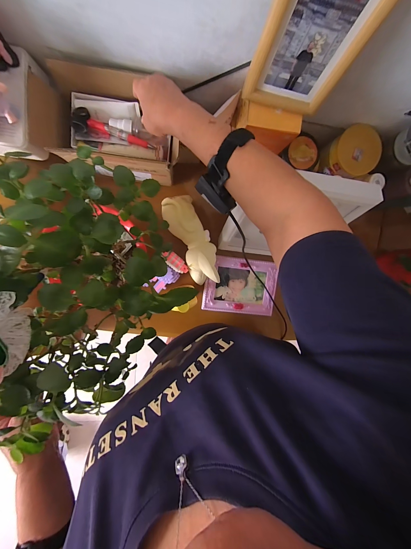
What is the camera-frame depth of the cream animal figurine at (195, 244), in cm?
55.3
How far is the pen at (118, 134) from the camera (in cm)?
40.9
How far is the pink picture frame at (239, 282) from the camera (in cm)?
62.5
